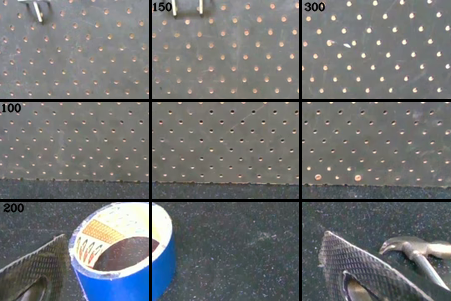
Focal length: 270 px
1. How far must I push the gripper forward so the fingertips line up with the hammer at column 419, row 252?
0.114 meters ahead.
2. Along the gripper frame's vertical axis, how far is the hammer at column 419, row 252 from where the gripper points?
Go 0.133 meters down.
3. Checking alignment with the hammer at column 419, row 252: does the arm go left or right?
The answer is right.
